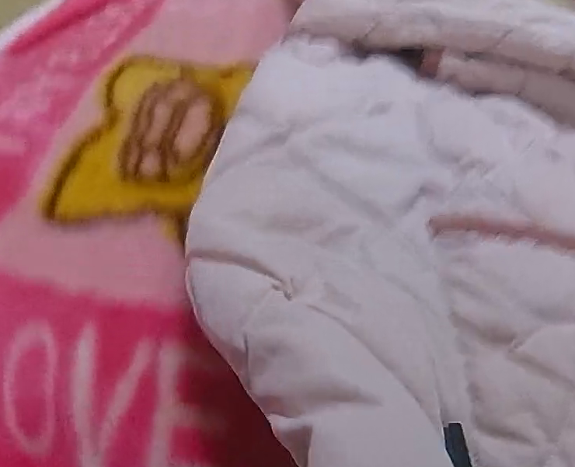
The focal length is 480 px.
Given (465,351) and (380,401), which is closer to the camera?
(380,401)

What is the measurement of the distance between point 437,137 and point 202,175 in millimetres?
122

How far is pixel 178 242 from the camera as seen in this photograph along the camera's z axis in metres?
0.207

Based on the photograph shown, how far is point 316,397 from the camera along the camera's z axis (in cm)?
9.5

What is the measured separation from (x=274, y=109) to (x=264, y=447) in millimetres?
160

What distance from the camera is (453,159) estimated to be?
225mm

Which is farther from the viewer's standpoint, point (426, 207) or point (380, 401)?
point (426, 207)

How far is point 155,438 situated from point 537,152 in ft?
0.795

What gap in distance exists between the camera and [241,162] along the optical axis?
0.210m

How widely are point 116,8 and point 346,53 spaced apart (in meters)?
0.252

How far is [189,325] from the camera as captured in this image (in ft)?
0.562

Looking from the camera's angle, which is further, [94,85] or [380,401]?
[94,85]

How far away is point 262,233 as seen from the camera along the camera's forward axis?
16.8 centimetres

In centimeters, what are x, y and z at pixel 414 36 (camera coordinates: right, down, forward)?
(7.8, -13.7, 30.1)

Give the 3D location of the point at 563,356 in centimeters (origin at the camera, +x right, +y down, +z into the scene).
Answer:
(9.4, 4.0, 14.0)

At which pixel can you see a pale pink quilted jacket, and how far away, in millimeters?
[518,266], 170 millimeters

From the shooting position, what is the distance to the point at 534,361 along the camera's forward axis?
0.140 meters

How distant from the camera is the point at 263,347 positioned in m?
0.113
